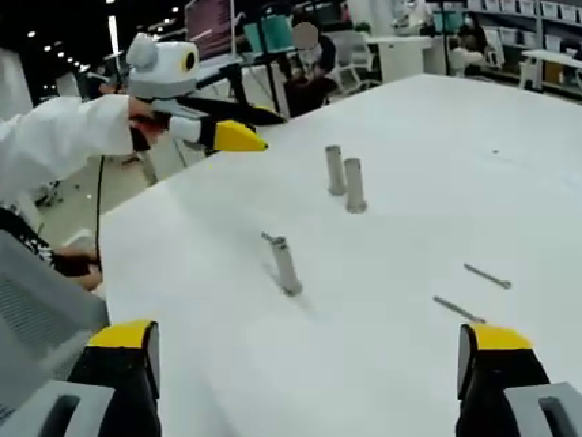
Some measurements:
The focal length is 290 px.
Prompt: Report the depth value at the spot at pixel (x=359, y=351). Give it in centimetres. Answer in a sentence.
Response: Measured from the camera, the spot at pixel (x=359, y=351) is 20.1 cm away.

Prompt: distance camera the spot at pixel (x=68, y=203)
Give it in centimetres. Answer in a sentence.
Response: The camera is separated from the spot at pixel (x=68, y=203) by 286.3 cm.

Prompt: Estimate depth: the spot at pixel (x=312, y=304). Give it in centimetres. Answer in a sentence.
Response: The estimated depth of the spot at pixel (x=312, y=304) from the camera is 25.0 cm.

